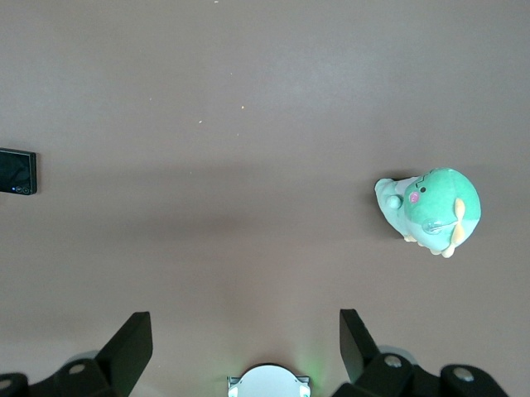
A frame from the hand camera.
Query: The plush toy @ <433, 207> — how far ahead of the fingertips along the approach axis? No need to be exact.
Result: 0.29 m
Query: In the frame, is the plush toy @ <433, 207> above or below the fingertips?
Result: above
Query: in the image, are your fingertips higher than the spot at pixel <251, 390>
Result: yes
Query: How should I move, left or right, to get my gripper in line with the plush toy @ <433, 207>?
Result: right
